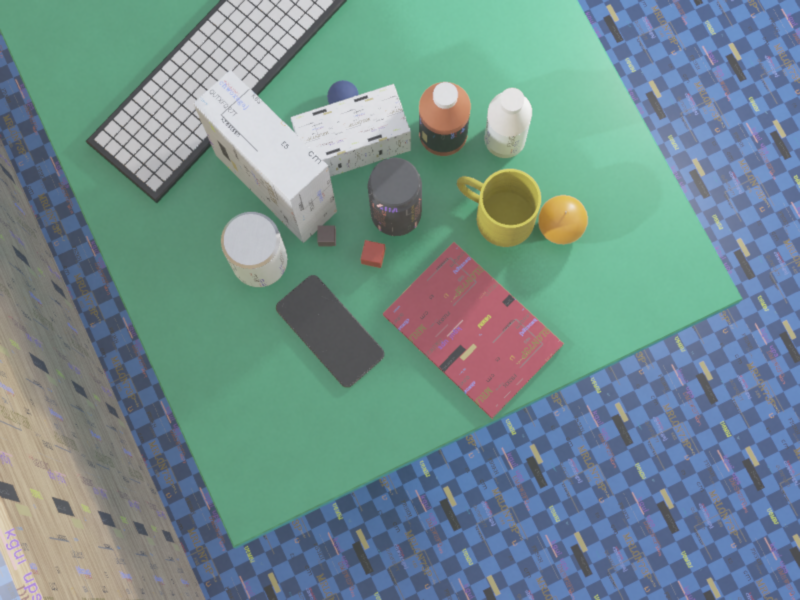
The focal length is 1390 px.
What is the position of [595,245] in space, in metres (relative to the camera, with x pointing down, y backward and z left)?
(-0.072, -1.849, -0.260)

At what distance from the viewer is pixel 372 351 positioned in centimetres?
181.4

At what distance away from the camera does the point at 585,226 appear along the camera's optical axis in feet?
5.95

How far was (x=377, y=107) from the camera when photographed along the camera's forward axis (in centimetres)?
181.1

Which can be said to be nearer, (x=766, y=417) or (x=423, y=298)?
(x=423, y=298)

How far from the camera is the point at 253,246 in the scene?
1741mm

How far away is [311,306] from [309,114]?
25.0 cm

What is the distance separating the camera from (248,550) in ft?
7.90

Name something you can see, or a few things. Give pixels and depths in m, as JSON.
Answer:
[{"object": "box", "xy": [356, 130], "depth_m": 1.805}, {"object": "bottle", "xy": [507, 123], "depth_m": 1.764}]

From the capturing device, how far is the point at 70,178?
6.160ft

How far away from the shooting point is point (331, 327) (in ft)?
5.97

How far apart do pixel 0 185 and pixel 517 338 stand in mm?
982

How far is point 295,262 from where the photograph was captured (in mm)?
1849

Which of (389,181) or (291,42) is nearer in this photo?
(389,181)

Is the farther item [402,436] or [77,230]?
[77,230]

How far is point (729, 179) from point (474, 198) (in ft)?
2.85

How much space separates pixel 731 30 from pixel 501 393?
1130 mm

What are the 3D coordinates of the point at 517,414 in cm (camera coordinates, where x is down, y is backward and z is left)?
(20.2, -245.2, -20.7)
